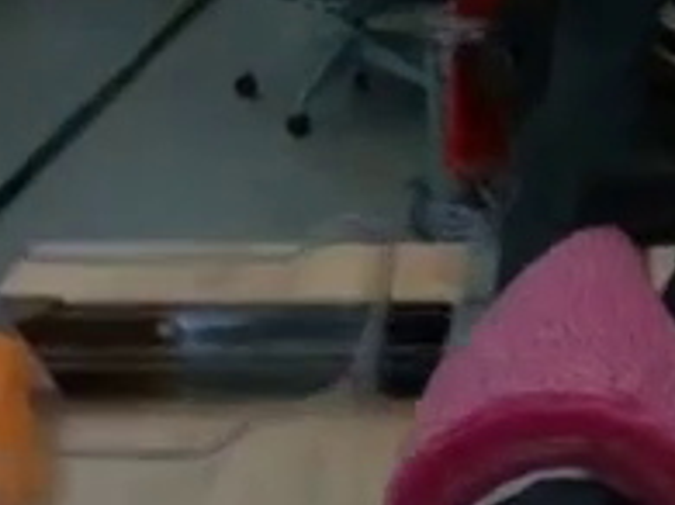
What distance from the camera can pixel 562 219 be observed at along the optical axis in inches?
7.22

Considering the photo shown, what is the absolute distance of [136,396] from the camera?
0.643 meters

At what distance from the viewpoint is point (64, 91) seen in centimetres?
350.0

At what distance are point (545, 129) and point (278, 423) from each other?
430mm

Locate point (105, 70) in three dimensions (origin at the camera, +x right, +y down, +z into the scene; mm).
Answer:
(-667, -540, 3627)

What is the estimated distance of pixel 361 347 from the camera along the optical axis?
635 mm

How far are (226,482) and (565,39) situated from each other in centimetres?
40.9

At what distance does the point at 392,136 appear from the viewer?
304.9cm

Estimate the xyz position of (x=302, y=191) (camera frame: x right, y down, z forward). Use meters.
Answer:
(-0.070, -0.143, 2.781)

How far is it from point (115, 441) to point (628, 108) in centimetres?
46.3

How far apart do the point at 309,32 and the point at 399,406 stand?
3373 mm

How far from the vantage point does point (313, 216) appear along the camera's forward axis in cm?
266.1

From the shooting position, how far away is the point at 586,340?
0.112 meters

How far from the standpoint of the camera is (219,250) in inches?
30.43

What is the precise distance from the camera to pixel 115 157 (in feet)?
10.077

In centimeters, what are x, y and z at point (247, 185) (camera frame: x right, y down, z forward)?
(-20.3, -16.1, 285.1)

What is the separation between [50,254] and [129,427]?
0.225 m
